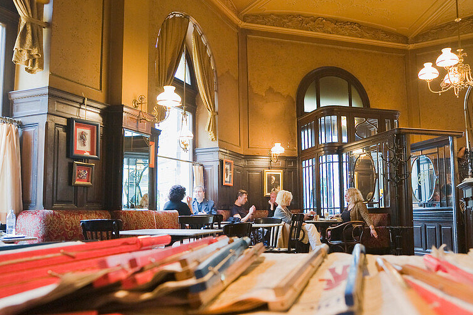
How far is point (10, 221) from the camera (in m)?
4.11
